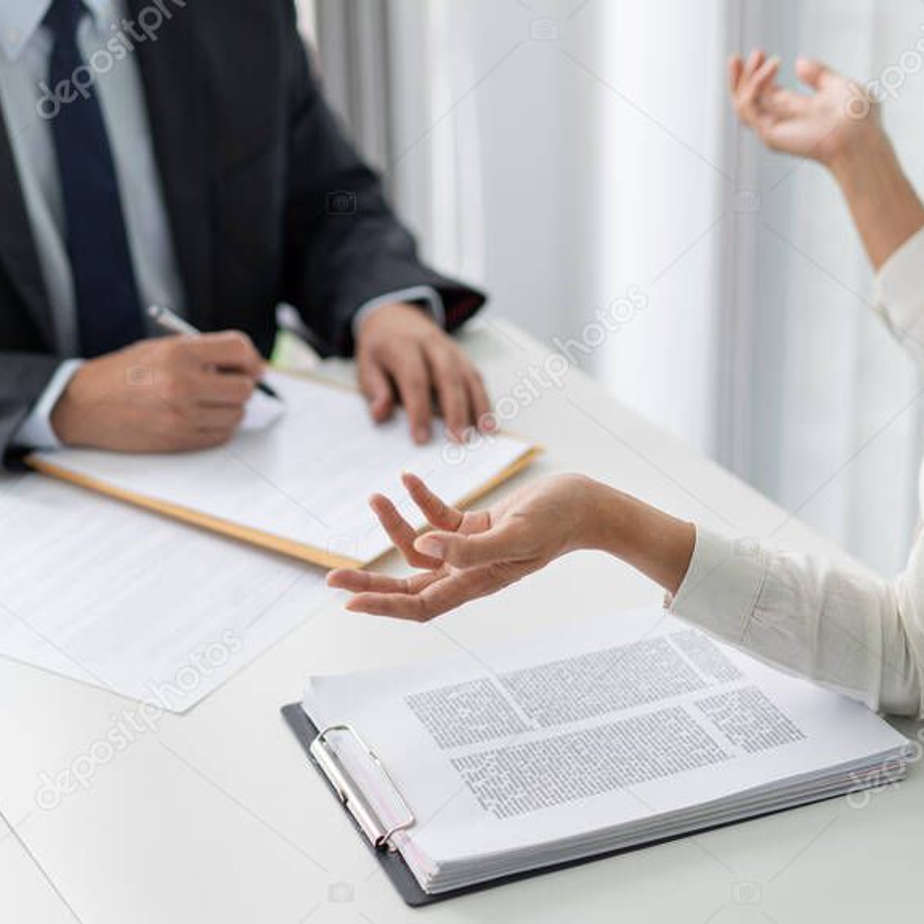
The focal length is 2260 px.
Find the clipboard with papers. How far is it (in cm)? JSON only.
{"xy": [578, 749], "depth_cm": 122.5}
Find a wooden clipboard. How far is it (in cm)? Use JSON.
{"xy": [255, 533], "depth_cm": 145.5}
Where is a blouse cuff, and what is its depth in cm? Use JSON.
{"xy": [721, 586], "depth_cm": 124.2}
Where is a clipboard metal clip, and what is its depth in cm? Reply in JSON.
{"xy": [356, 791], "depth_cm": 119.6}
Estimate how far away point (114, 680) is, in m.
1.306
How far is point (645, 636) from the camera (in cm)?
133.2
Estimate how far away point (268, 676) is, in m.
1.313
